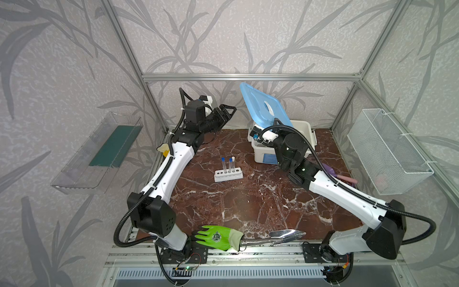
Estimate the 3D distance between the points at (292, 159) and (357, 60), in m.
0.77
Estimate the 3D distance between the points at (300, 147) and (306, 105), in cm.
75.0
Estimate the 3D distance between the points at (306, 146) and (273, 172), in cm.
54.3
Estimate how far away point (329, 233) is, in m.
0.69
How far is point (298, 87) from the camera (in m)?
1.06
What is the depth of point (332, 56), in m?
0.91
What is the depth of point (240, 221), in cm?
85.3
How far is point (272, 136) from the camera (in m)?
0.63
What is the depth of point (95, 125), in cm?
69.0
